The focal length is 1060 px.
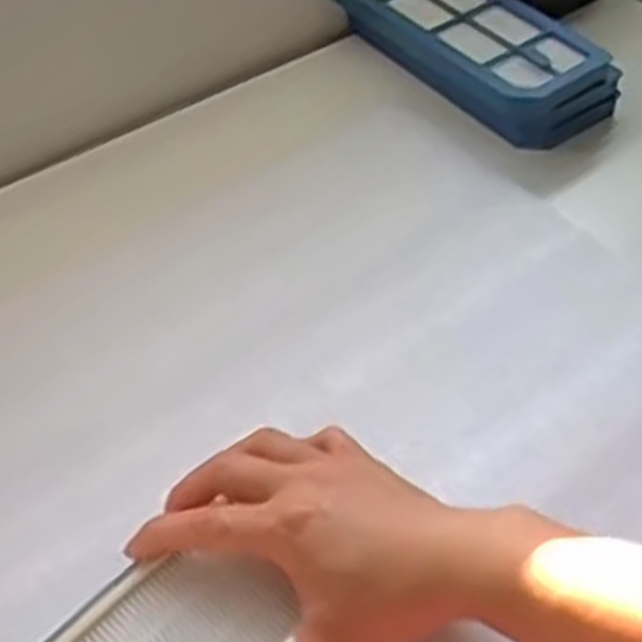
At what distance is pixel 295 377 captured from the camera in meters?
0.601

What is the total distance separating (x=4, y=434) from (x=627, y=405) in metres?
0.343

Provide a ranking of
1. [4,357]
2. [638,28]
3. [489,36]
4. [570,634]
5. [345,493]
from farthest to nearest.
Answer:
1. [638,28]
2. [489,36]
3. [4,357]
4. [345,493]
5. [570,634]

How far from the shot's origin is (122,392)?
0.613m

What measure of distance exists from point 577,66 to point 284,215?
0.734 feet

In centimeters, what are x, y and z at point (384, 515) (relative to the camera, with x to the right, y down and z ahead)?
(2.7, 8.3, 45.6)

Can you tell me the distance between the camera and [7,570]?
55.6 centimetres

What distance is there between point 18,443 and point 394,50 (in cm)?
38.7

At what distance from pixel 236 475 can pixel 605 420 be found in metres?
0.207

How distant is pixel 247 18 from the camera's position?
0.778 metres

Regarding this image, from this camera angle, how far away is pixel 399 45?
2.485 ft

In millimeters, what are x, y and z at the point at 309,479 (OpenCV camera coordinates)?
(-5, 71, 481)

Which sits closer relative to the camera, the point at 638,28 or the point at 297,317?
the point at 297,317

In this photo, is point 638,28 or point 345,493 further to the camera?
point 638,28

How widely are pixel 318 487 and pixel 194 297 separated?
0.201m

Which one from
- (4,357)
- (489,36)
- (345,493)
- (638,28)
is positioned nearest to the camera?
(345,493)

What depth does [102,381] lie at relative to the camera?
619mm

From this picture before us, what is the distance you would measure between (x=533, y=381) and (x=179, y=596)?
0.733 ft

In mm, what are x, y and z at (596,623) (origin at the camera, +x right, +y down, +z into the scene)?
(107, 116, 412)

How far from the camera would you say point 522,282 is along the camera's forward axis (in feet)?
1.999

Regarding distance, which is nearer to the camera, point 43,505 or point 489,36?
point 43,505

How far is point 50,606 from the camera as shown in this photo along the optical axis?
1.784 feet

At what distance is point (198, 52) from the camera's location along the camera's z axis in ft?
2.527
